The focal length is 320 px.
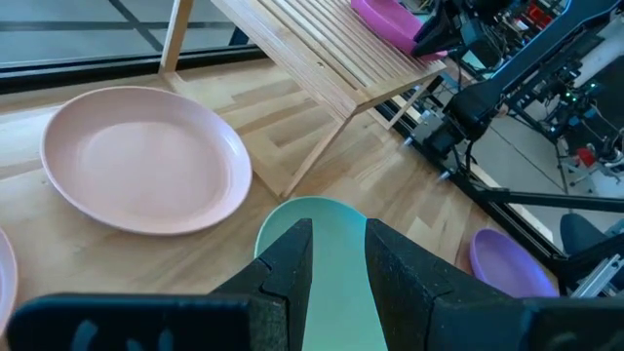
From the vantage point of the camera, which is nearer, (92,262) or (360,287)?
(92,262)

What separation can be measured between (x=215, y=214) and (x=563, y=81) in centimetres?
197.3

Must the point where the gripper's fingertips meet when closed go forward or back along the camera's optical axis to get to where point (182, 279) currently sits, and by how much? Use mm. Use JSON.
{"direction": "forward", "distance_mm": 174}

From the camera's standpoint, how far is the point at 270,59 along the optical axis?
0.626 metres

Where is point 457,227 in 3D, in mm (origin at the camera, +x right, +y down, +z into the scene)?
(265, 91, 579)

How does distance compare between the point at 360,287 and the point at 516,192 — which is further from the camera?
the point at 516,192

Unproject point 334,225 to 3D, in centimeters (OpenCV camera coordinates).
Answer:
(2.7, 6.1, 40.6)

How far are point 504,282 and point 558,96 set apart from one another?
5.101ft

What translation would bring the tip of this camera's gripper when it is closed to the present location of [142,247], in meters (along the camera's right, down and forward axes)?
(-0.165, 0.043, 0.174)

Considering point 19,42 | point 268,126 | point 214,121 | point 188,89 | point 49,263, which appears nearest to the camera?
point 49,263

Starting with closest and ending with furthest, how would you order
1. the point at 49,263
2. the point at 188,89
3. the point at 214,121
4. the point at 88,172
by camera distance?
the point at 49,263 → the point at 88,172 → the point at 214,121 → the point at 188,89

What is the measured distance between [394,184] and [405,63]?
0.679ft

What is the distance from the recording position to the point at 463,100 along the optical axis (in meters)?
0.618

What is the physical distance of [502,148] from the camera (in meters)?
3.846

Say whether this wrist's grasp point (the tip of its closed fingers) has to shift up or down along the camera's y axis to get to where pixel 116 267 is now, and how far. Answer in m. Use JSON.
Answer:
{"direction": "down", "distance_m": 0.056}

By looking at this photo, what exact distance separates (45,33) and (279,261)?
2061 mm

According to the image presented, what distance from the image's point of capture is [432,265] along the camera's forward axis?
7.1cm

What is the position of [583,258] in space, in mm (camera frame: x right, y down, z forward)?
(534, 159, 618)

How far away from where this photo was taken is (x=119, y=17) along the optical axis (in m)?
1.872

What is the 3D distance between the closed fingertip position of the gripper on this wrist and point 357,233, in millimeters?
311

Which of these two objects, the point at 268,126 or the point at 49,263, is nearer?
the point at 49,263

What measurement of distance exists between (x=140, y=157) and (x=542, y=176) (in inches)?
186.72

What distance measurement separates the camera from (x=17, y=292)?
21.9 cm

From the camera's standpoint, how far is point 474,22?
36.7cm

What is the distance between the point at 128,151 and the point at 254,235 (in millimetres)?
163

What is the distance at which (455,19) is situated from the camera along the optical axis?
40.7 cm

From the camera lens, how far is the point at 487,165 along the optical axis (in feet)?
10.632
